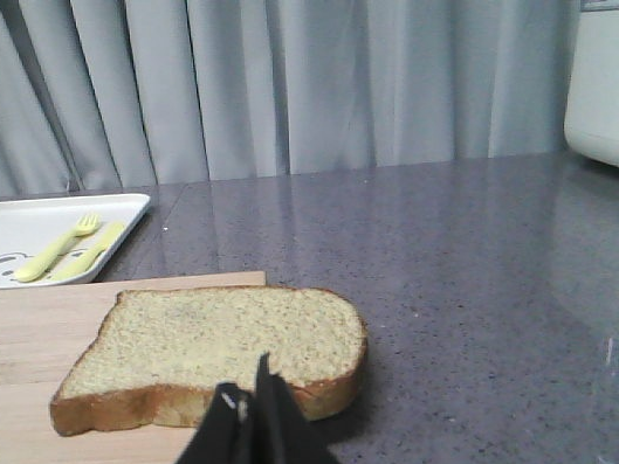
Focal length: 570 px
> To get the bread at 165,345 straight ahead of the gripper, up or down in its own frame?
down
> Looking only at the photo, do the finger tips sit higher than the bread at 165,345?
no
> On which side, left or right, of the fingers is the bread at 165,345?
left
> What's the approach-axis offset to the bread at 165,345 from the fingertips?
0.157 metres
